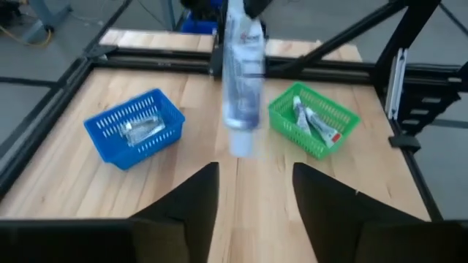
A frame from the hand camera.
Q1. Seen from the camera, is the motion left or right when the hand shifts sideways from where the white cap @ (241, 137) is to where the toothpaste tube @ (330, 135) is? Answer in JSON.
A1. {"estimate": "right"}

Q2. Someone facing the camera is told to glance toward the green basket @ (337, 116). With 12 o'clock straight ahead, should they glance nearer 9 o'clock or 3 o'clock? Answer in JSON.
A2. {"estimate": "9 o'clock"}

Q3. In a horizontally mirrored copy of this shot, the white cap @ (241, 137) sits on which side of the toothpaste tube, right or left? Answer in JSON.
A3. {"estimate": "right"}

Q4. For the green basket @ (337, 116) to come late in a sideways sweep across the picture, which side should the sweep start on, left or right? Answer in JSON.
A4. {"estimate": "left"}

